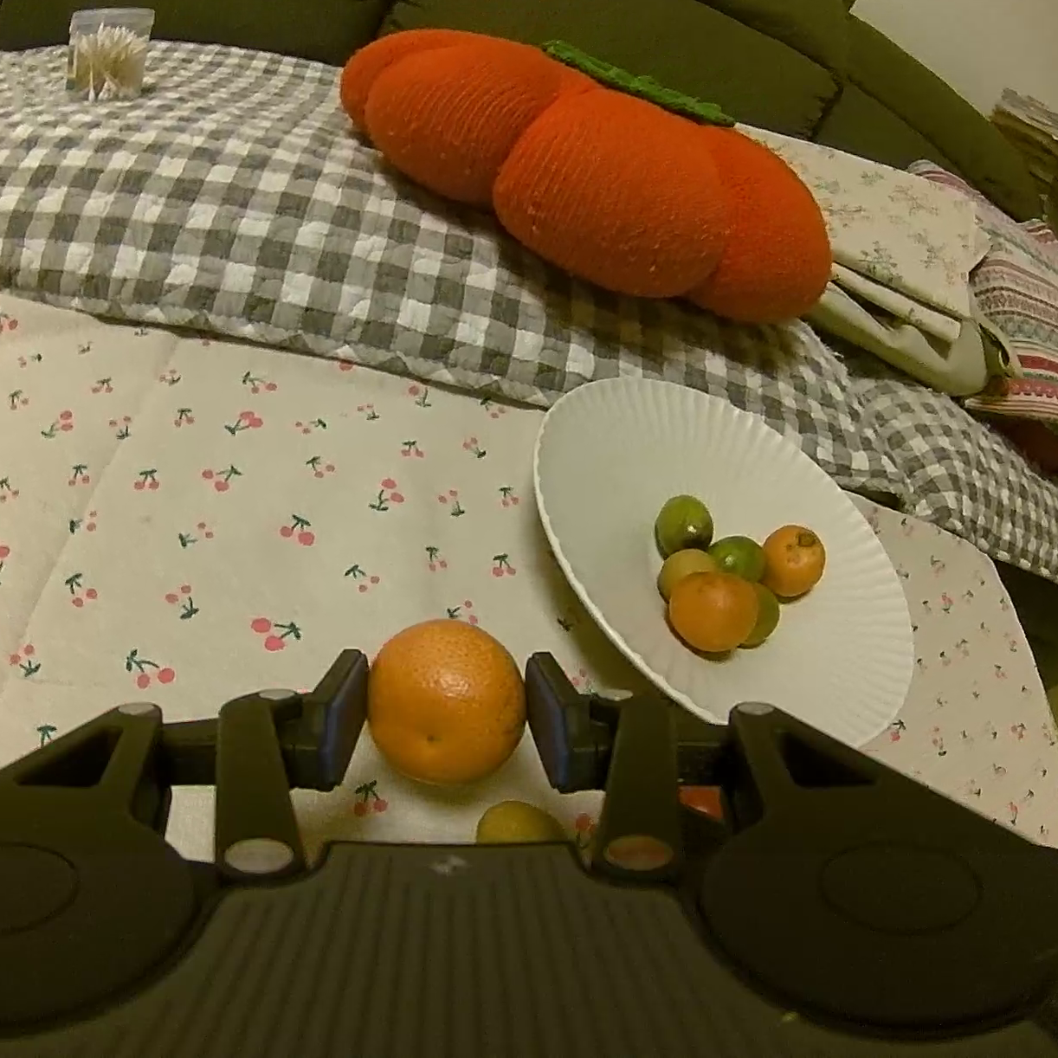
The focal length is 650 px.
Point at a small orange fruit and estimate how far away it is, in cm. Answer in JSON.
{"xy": [444, 684], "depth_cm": 14.3}
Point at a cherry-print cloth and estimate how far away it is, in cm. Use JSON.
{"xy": [30, 520], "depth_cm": 21.3}
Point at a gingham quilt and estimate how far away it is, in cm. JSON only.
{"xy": [228, 203], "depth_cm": 30.2}
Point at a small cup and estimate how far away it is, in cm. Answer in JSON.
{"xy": [107, 48], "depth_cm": 35.3}
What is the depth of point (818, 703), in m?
0.229
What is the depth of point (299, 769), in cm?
10.1
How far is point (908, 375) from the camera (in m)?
0.505
